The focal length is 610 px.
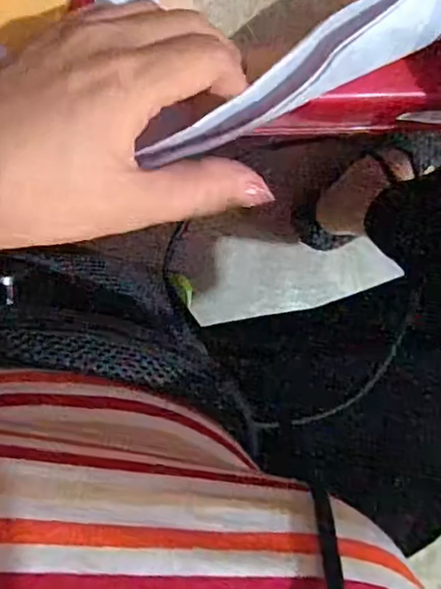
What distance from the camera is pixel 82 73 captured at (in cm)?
19.1

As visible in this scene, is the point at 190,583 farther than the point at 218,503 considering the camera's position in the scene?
No

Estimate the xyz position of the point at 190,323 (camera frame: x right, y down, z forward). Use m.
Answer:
(-0.023, 0.019, 0.442)

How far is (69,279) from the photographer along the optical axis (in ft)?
1.361

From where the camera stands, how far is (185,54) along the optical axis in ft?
0.673

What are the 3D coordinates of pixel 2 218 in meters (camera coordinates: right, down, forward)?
(-0.073, -0.025, 0.195)

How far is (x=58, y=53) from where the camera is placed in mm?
197

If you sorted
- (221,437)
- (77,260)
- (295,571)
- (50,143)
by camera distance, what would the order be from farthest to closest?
(77,260)
(221,437)
(295,571)
(50,143)

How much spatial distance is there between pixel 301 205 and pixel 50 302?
0.443 metres

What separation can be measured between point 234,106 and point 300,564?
0.164 meters

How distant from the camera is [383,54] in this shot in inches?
10.73

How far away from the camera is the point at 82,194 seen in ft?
0.676

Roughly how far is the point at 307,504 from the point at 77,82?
169 mm

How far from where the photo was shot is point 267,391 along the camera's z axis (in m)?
0.439

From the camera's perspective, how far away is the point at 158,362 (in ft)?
1.418

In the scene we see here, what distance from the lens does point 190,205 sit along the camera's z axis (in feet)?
0.741

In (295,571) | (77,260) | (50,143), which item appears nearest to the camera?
(50,143)

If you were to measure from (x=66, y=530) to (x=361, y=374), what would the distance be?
0.281m

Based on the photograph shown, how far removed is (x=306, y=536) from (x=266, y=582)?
0.083ft

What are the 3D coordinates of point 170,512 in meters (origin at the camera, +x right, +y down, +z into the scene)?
(-0.018, 0.071, 0.216)

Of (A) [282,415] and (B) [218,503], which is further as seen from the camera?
(A) [282,415]

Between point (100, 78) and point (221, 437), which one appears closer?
point (100, 78)

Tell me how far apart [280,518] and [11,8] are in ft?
0.770
